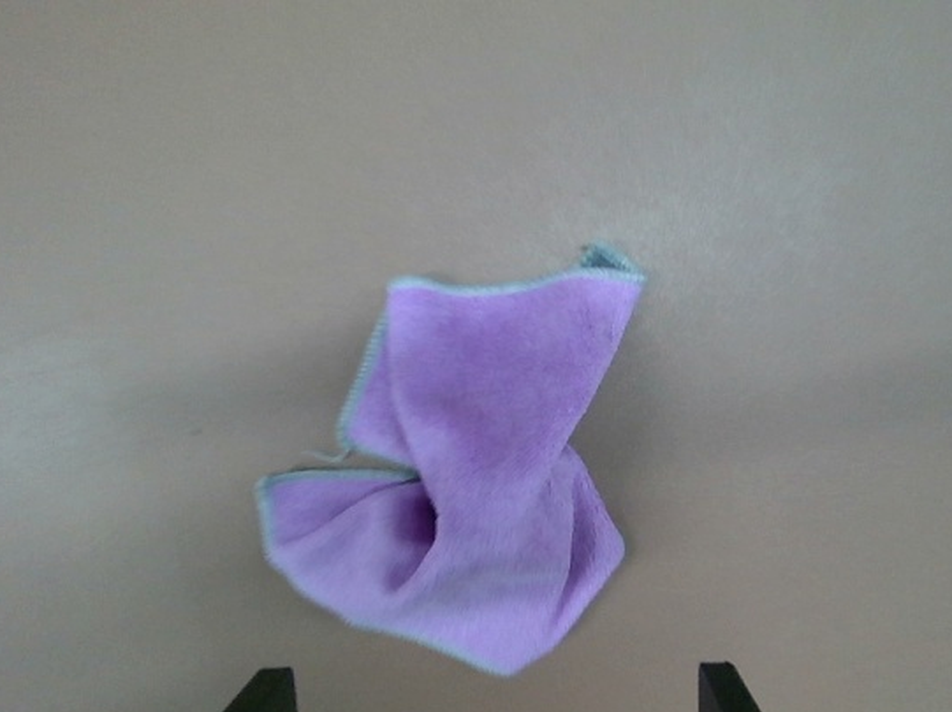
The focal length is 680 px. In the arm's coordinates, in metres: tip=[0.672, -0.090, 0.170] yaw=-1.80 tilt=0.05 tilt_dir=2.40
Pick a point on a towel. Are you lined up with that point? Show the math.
Towel: at (472, 549)
Spot straight below the gripper: (528, 489)
Gap right in the image: about -0.026 m
Gap up in the image: about -0.022 m
Image right, in the arm's axes = (cos(yaw), sin(yaw)) = (cos(-1.80), sin(-1.80)) = (-0.227, -0.974)
Image up, in the arm's axes = (-sin(yaw), cos(yaw)) = (0.974, -0.227)
Move = gap right * image right + gap up * image up = -0.026 * (-0.227, -0.974) + (-0.022) * (0.974, -0.227) = (-0.016, 0.030) m
Goal = tip + move = (0.672, -0.090) + (-0.016, 0.030) = (0.656, -0.060) m
Length of the move = sqrt((-0.016)^2 + 0.030^2) = 0.034 m
Lined up (within 0.02 m)? 0.034 >= 0.02, so no
